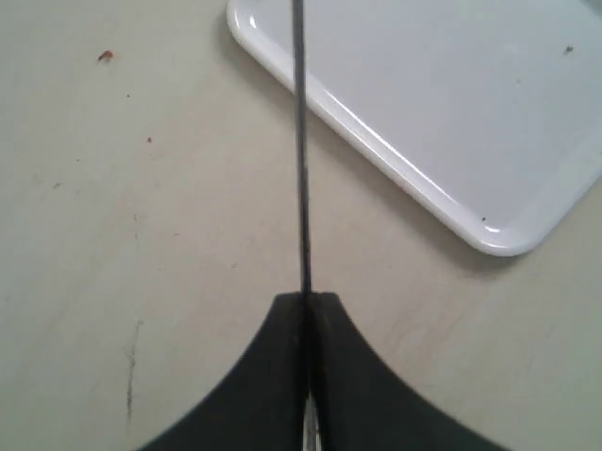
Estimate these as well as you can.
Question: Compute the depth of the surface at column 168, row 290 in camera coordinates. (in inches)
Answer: 12.4 in

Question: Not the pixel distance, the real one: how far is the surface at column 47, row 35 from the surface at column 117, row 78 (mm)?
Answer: 61 mm

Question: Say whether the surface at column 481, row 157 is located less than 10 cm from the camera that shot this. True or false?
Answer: false

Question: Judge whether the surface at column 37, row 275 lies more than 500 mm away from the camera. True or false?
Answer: false

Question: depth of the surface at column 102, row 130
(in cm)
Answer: 32.2 cm

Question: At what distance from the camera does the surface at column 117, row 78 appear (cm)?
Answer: 32.3 cm

